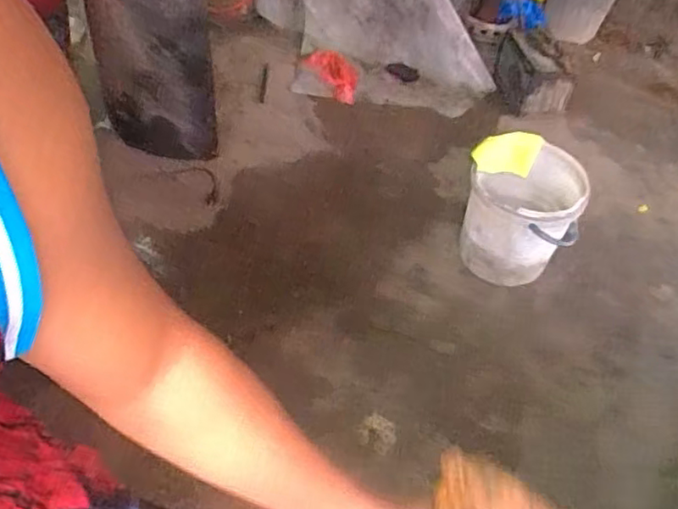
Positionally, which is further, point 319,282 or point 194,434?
point 319,282

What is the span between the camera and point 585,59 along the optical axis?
2254 mm

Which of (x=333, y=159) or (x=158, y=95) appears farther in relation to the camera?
(x=333, y=159)

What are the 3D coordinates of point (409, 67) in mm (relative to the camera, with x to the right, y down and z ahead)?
(257, -680, 2196)

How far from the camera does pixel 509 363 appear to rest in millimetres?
1503

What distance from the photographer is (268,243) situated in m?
1.81

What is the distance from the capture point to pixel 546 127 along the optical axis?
6.578 feet

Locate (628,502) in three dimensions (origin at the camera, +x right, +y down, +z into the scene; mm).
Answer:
(617, 527, 1326)

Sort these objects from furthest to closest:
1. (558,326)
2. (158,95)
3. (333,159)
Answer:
1. (333,159)
2. (158,95)
3. (558,326)

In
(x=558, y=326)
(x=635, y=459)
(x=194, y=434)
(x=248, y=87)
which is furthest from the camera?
(x=248, y=87)

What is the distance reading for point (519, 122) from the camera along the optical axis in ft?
6.64

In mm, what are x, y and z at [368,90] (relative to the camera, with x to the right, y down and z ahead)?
(109, -611, 2255)

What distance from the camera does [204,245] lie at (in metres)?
1.74

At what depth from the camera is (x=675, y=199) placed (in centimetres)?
178.4

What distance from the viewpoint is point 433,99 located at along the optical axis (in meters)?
2.18

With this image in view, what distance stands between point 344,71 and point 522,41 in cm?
61.3

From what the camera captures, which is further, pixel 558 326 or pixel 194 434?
pixel 558 326

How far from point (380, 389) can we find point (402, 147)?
2.816 feet

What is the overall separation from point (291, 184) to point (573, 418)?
3.438 ft

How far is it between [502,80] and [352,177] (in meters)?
0.62

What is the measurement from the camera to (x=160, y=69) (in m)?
1.67

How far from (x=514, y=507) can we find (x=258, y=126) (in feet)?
6.11

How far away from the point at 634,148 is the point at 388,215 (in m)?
0.84
